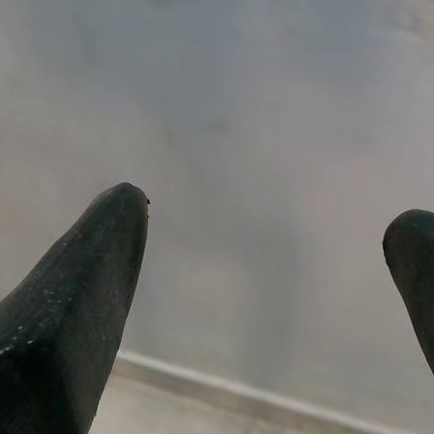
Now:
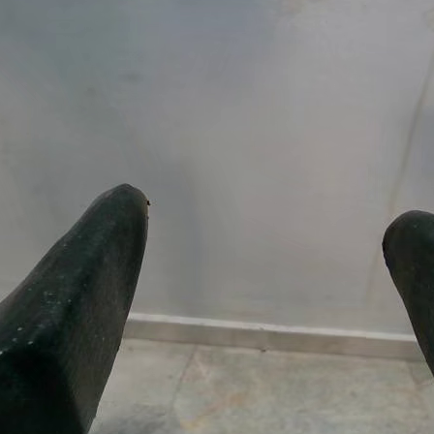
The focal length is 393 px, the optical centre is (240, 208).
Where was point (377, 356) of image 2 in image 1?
out of view
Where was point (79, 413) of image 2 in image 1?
on the gripper
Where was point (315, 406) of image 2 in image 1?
out of view
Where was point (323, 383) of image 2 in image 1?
out of view
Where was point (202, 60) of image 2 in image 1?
[303, 111]
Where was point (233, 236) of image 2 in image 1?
[315, 316]
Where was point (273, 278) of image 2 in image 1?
[358, 370]
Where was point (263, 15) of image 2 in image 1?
[394, 58]
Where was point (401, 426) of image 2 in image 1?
out of view
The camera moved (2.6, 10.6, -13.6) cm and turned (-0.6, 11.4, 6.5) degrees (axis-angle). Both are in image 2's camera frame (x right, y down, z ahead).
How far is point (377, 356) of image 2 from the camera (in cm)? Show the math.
Same point in image 1: out of view, so can't triangulate
Depth ≈ 95.0 cm
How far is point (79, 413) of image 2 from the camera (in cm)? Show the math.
Same point in image 1: it moves with the camera, so can't triangulate
Depth ≈ 6.4 cm
